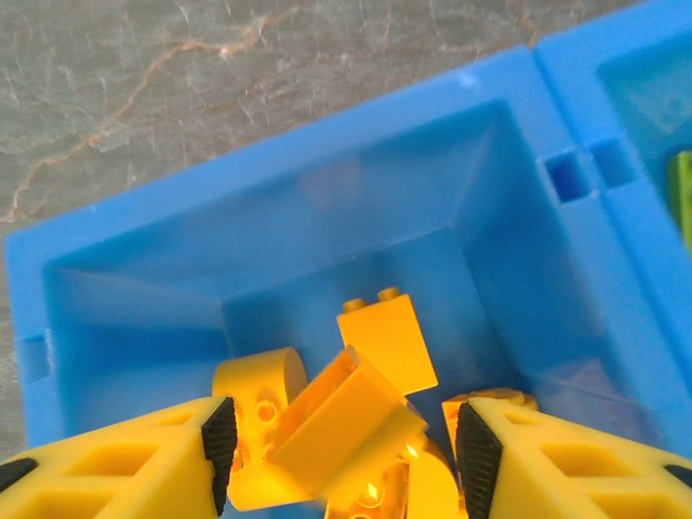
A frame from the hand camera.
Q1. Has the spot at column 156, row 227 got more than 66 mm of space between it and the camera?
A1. yes

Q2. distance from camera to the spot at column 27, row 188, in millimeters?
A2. Around 256 mm.

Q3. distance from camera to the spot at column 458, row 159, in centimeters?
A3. Close to 13.1 cm.

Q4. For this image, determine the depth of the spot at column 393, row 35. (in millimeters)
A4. Close to 239 mm.

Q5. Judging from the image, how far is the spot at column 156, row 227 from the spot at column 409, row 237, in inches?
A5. Roughly 4.7 in.

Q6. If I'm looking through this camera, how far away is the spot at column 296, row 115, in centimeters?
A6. Looks like 23.8 cm.

